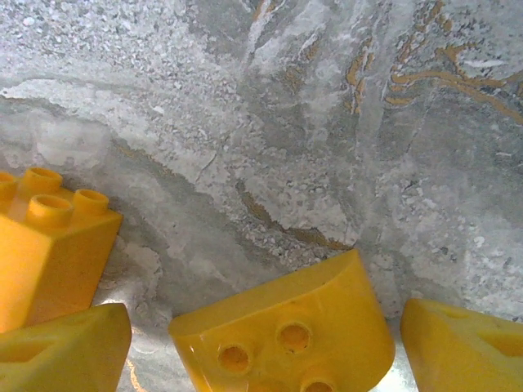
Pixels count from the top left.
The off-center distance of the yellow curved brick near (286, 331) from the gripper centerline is 0.5 cm to the right.
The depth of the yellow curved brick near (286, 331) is 8.3 cm.
